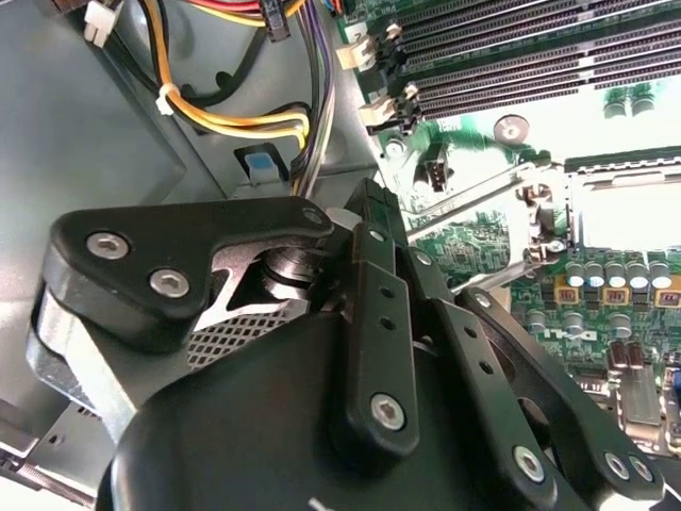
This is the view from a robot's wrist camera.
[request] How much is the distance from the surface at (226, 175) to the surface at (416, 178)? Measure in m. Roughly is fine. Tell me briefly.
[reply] About 0.11 metres.
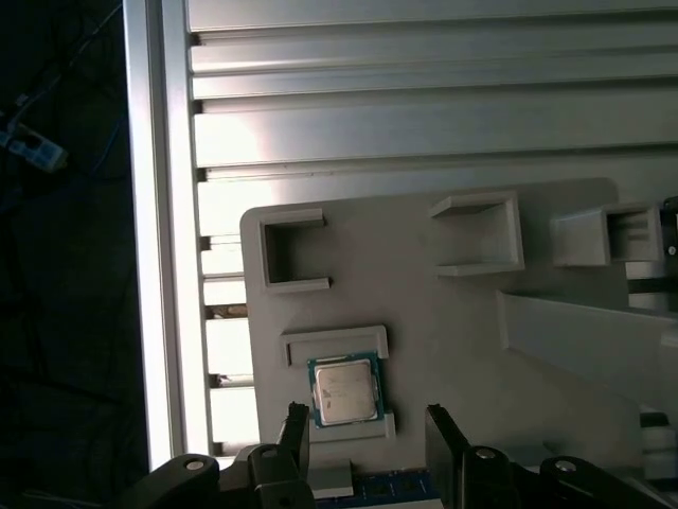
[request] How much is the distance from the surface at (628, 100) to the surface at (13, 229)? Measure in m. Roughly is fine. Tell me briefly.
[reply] About 1.27 metres.
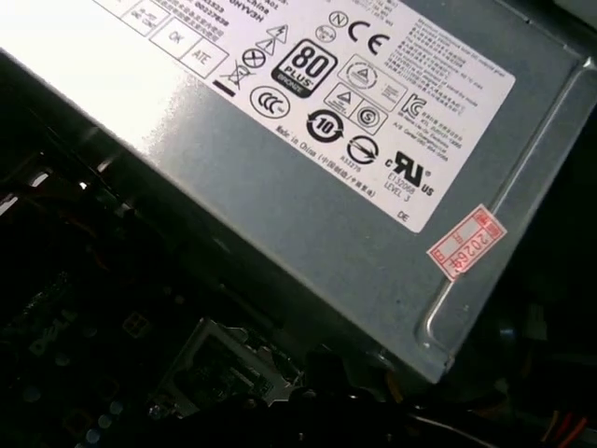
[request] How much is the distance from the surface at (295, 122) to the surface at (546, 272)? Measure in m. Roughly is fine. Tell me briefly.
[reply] About 0.17 metres.
